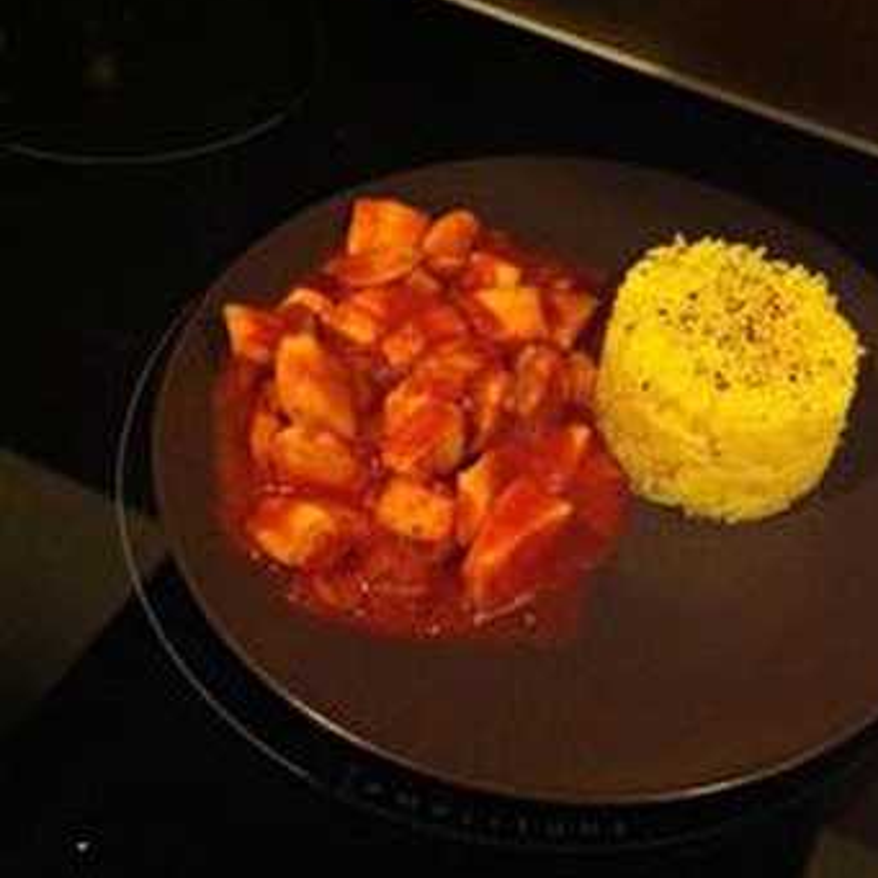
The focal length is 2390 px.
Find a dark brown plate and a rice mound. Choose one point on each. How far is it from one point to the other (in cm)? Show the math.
Dark brown plate: at (670, 583), depth ≈ 76.7 cm
Rice mound: at (724, 379), depth ≈ 77.0 cm
Difference in the image plane ≈ 6.8 cm
Depth difference = 77.0 - 76.7 = 0.3 cm
Straight-line distance = sqrt(difference in the image plane^2 + depth difference^2) = sqrt(6.8^2 + 0.3^2) = 6.8 cm
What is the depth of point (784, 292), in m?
0.800
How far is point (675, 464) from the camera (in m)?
0.778
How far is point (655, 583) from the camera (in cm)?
76.6
